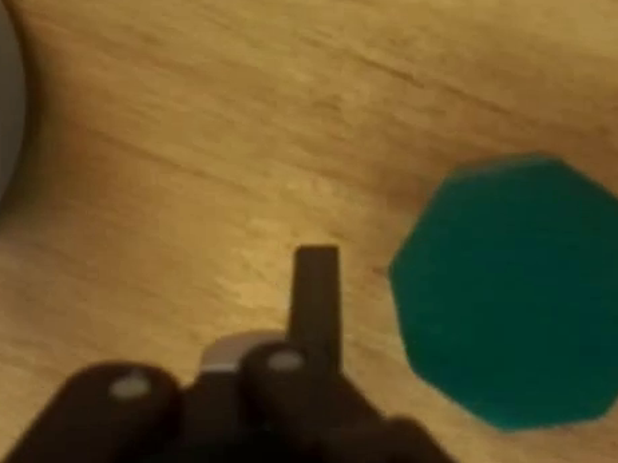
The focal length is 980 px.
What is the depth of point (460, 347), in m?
0.137
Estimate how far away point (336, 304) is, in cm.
14.1
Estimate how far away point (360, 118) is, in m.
0.179
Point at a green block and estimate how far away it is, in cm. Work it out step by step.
Location: (527, 262)
Opposite edges: (458, 403), (598, 187)
Span in the image = √((598 − 458)² + (403 − 187)²) = 257 px
Real span ≈ 3.7 cm
Depth = focal length × real span / span in the image = 980 × 3.7 / 257 = 14.1 cm
